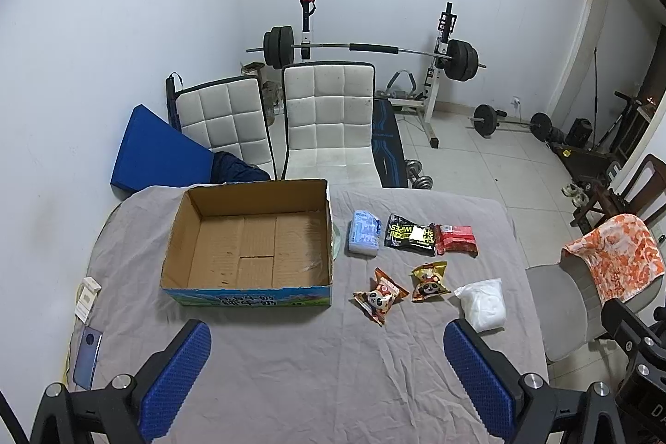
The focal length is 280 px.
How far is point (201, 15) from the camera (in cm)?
102.3
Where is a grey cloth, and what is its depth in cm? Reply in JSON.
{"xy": [324, 385], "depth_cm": 47.0}
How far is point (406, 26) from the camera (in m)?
1.69
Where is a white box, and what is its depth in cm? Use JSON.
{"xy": [87, 298], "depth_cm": 51.1}
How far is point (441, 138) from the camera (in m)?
2.09
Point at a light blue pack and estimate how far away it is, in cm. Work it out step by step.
Location: (364, 234)
Edge pixels: (348, 230), (379, 235)
Span in the image = √((379 − 348)² + (235 − 230)²) = 31 px
True span ≈ 7.1 cm
Depth = focal length × true span / span in the image = 280 × 7.1 / 31 = 64.1 cm
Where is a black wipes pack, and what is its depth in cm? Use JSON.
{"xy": [409, 234], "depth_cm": 64.6}
